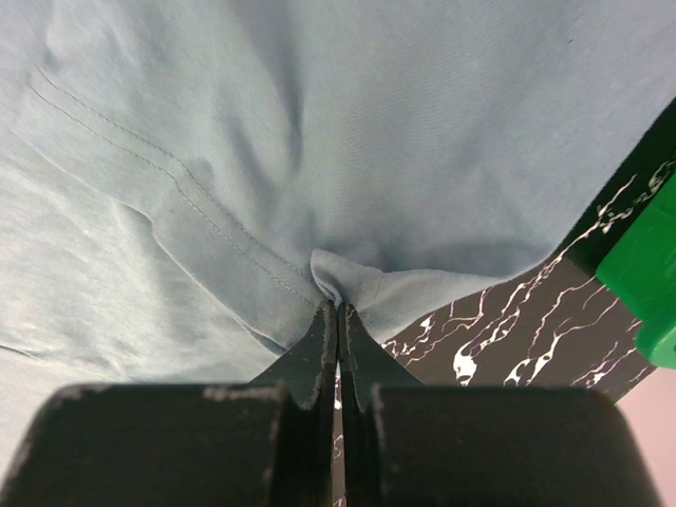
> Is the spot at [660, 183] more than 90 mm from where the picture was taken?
yes
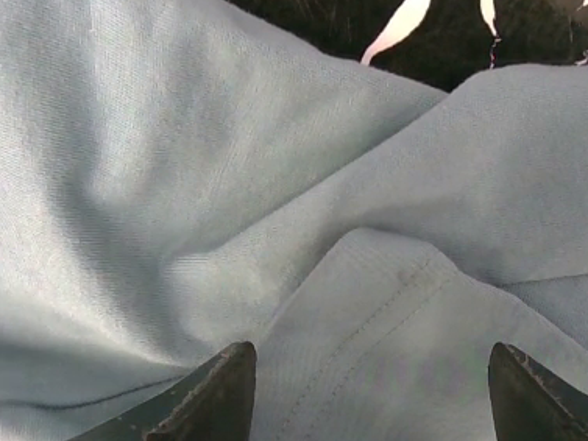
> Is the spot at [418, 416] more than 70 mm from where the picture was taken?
yes
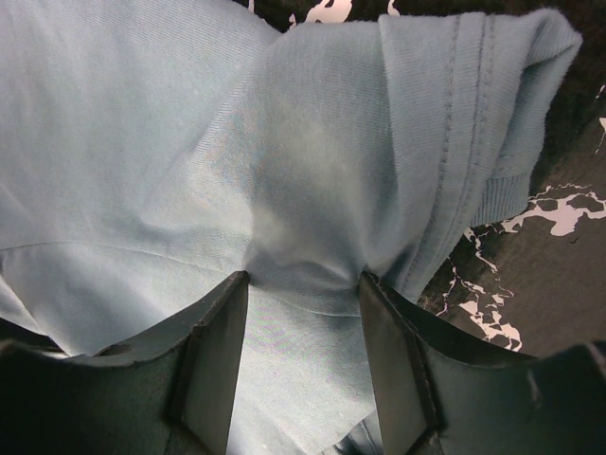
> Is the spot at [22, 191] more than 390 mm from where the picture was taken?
no
